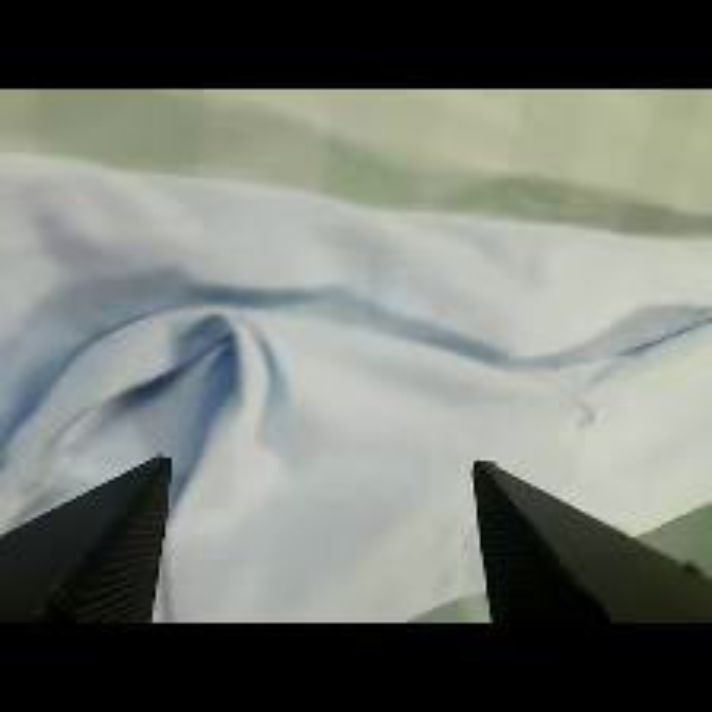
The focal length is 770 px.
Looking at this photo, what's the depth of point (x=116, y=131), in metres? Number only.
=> 0.182
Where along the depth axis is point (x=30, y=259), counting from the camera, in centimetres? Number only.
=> 18.3
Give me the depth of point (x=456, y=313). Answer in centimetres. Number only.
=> 28.3
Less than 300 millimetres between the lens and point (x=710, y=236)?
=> no
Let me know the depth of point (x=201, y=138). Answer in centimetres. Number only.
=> 19.6
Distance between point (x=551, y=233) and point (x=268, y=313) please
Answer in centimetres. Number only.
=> 13.2
